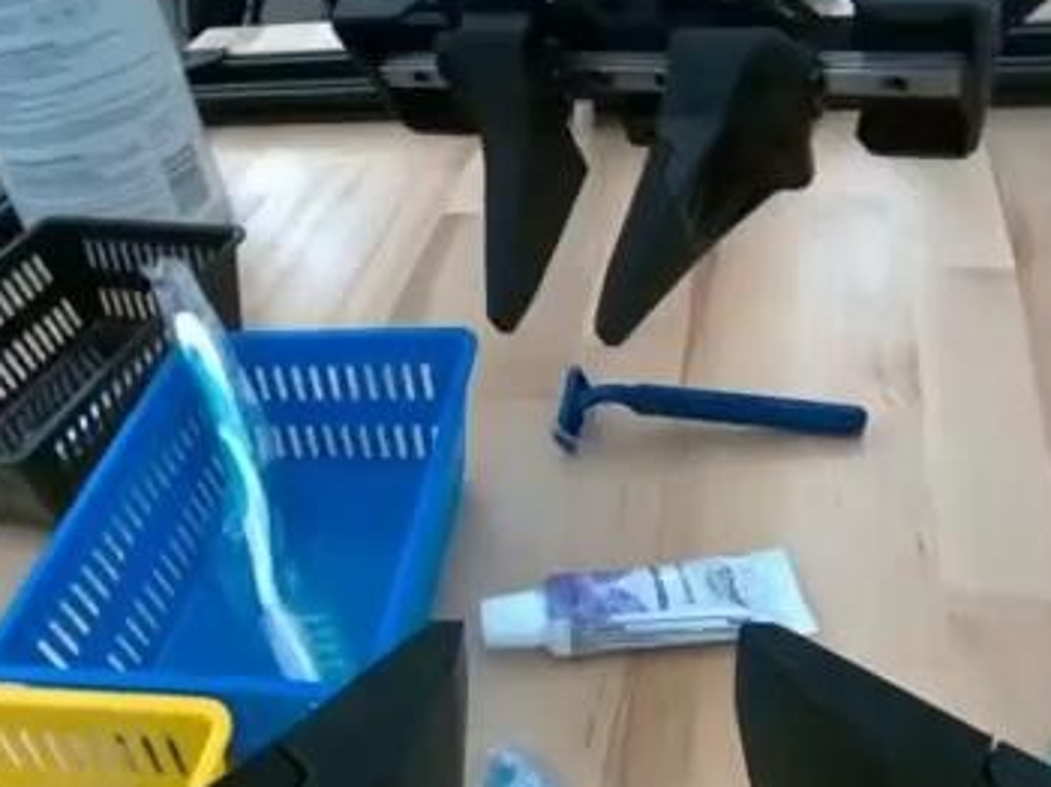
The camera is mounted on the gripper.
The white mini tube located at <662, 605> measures 0.024 m across.
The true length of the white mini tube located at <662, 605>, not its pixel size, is 0.101 m.
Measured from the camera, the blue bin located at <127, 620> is 0.307 m away.
